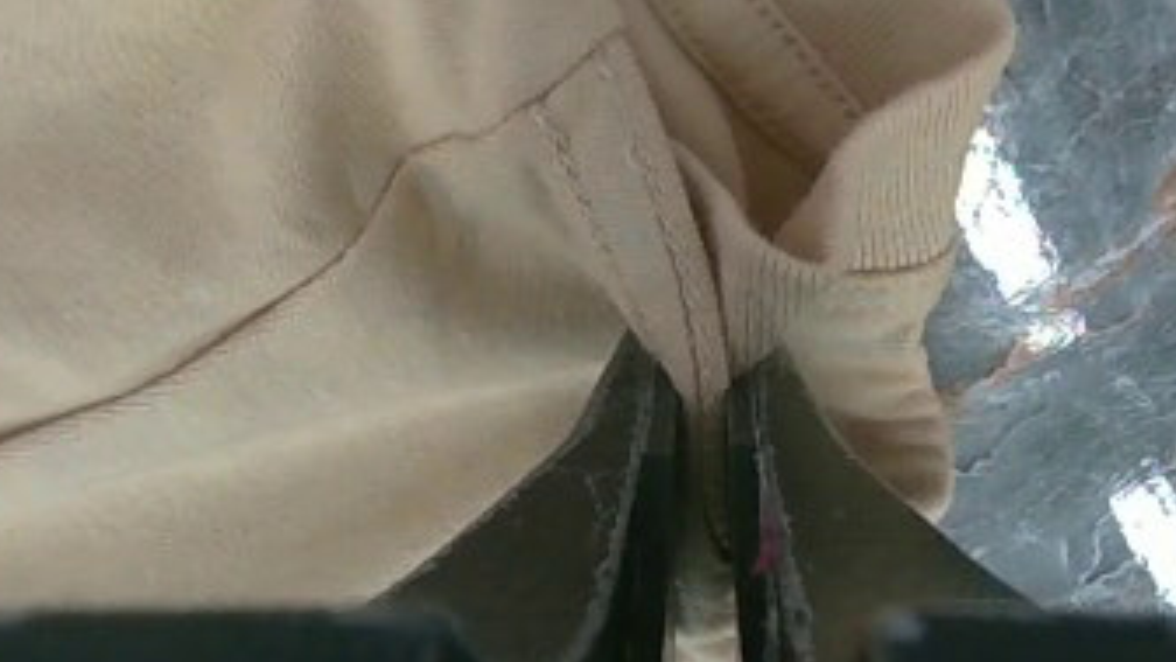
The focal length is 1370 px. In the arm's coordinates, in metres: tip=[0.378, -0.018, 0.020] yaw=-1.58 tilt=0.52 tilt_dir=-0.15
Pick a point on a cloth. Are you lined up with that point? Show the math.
Cloth: pixel (183, 92)
Spot straight below the gripper: (707, 359)
Gap right in the picture ≈ -0.051 m
Gap up in the picture ≈ 0.032 m
Picture right, in the arm's axes = (cos(yaw), sin(yaw)) = (cos(-1.58), sin(-1.58)) = (-0.009, -1.000)
Picture up, in the arm's axes = (-sin(yaw), cos(yaw)) = (1.000, -0.009)
Move = gap right × picture right + gap up × picture up = -0.051 × (-0.009, -1.000) + 0.032 × (1.000, -0.009) = (0.032, 0.051) m
Goal = tip + move = (0.378, -0.018) + (0.032, 0.051) = (0.410, 0.033) m
Distance to move = √(0.032² + 0.051²) = 0.060 m
Lined up (within 0.02 m)? 0.060 ≥ 0.02, so no
